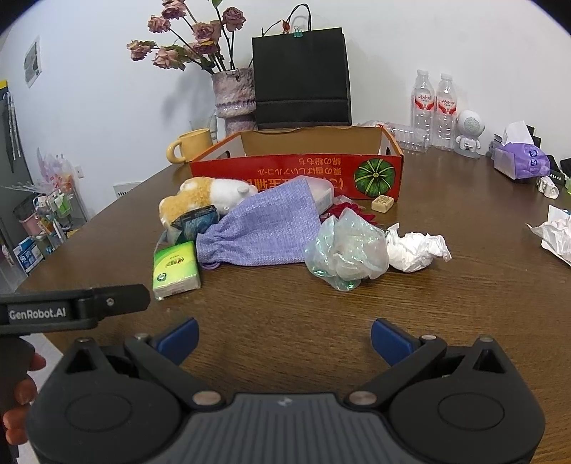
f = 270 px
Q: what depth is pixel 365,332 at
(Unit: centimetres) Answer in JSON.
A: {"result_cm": 19.7}
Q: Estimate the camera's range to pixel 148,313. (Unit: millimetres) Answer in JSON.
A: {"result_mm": 235}
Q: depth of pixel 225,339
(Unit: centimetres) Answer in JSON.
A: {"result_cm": 20.6}
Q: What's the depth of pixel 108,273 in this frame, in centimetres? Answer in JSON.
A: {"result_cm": 29.8}
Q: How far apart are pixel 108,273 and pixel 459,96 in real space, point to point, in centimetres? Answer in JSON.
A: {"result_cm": 90.3}
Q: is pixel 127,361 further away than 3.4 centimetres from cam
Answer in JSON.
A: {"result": true}
